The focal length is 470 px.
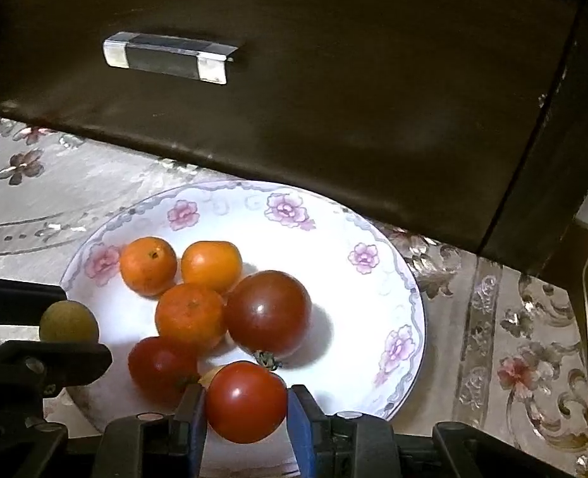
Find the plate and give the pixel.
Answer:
[401, 293]

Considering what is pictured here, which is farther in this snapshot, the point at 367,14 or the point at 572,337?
the point at 572,337

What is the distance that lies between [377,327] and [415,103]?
12.6 centimetres

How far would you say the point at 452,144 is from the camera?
26.0 centimetres

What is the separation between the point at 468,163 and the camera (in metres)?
0.26

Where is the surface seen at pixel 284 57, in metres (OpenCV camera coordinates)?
(-0.004, -0.107, 0.262)

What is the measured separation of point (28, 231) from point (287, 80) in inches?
7.70

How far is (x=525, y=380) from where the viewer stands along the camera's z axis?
23.4cm

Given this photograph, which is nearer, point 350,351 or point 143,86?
point 350,351

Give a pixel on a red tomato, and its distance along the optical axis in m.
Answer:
(246,401), 0.128 m

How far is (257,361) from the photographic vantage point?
215mm

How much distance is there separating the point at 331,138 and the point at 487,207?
0.11 meters

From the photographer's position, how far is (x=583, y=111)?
0.702ft

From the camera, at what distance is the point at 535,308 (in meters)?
0.27

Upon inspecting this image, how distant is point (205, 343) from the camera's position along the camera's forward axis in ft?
0.69

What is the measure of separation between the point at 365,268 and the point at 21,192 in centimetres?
25.2

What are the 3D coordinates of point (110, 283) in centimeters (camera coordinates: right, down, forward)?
(-9.8, 2.3, 23.6)

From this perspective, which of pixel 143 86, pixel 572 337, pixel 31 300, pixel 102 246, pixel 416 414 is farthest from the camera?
pixel 143 86

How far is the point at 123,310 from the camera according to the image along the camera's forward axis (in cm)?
23.1
